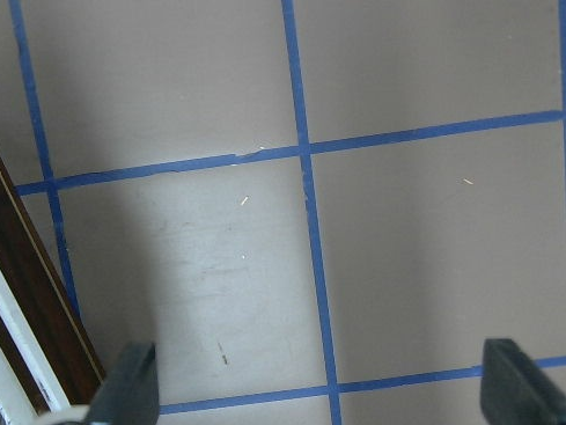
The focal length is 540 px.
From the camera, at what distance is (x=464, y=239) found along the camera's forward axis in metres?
0.502

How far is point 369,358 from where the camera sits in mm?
521

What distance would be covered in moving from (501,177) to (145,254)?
1.101ft

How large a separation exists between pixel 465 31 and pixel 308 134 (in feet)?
0.535

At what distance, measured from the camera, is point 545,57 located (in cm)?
47.8

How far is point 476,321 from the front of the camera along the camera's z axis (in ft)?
1.687

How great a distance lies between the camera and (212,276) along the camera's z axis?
509mm

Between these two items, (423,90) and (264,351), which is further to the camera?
(264,351)

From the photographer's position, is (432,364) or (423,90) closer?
(423,90)

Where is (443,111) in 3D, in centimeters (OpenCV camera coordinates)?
(14.3, -9.0, 48.5)

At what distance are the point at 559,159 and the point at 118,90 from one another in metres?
0.401

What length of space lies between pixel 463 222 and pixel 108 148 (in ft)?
1.090

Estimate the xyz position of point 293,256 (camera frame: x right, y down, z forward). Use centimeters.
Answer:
(1.0, 4.1, 50.6)

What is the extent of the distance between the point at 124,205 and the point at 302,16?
0.233m

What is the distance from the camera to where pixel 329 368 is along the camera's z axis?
0.523m

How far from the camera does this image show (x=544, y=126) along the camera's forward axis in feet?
1.596

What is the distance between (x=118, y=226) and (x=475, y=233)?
33.0 cm

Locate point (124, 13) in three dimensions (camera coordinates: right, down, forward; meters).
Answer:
(-0.138, -0.174, 0.474)

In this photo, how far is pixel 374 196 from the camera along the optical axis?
0.497 metres

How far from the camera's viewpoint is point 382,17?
47.3 cm
